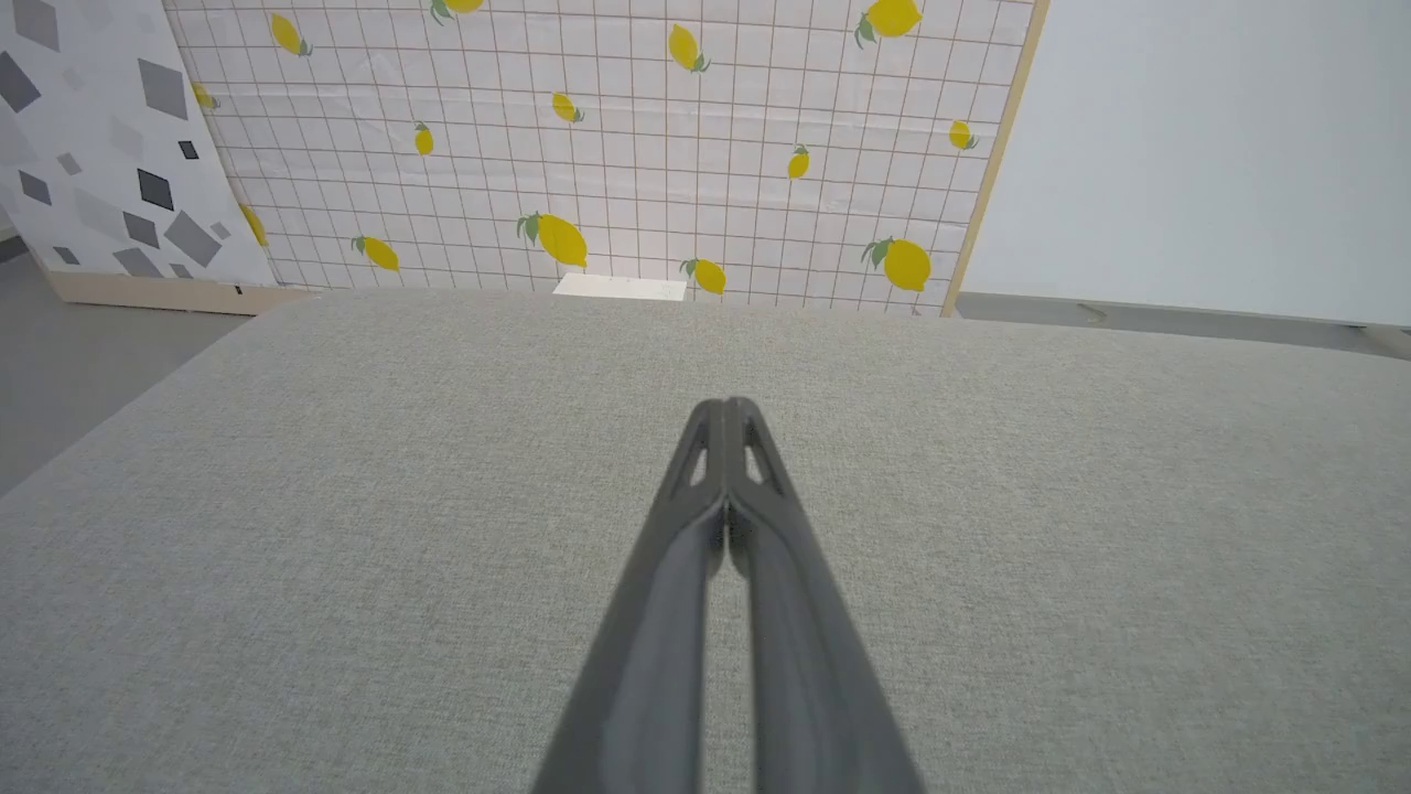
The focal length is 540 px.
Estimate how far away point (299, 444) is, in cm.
29.0
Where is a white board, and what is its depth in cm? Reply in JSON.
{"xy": [1203, 185], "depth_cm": 98.9}
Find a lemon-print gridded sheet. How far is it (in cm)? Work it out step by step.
Pixel: (604, 147)
Edges: (222, 157), (988, 157)
Apparent size = 988 − 222 = 766 px
True size ≈ 127.5 cm
Depth = focal length × true size / apparent size = 540 × 127.5 / 766 = 89.9 cm
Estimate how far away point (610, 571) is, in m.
0.232
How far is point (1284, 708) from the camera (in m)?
0.188
